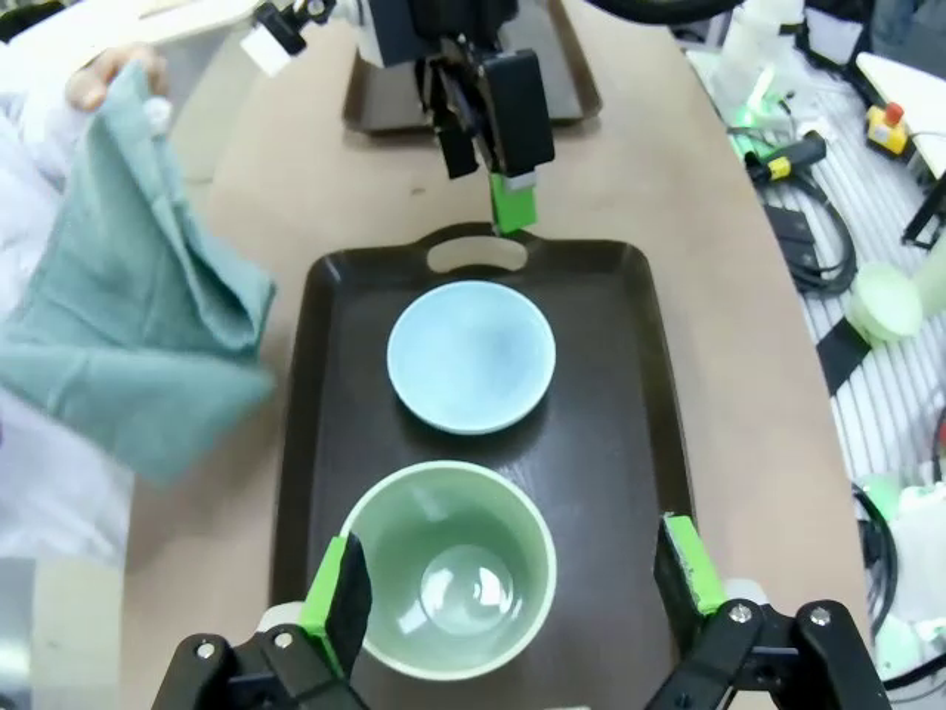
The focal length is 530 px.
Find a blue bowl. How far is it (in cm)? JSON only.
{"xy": [470, 348], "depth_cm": 37.1}
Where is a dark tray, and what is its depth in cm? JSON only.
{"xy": [596, 454], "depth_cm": 37.9}
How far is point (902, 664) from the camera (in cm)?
39.6
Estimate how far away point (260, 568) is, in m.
0.345
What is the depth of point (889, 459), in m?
0.528
